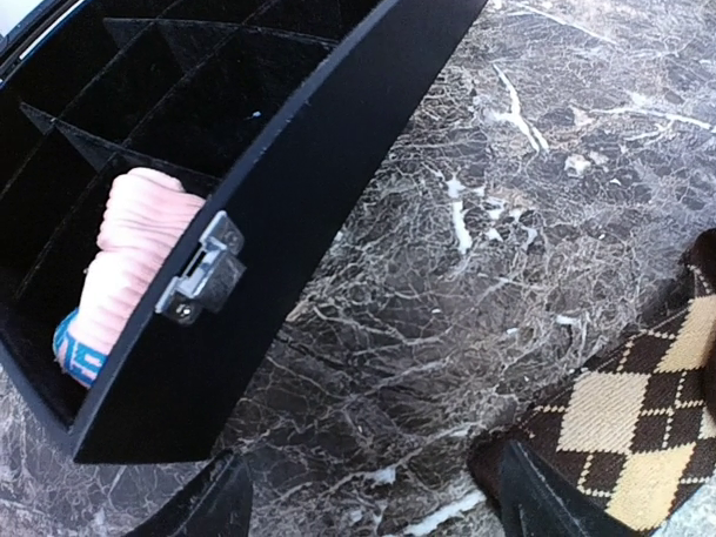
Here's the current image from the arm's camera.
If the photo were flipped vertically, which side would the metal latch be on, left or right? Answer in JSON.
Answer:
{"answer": "left"}
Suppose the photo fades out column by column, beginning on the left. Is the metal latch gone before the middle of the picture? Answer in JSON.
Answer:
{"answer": "yes"}
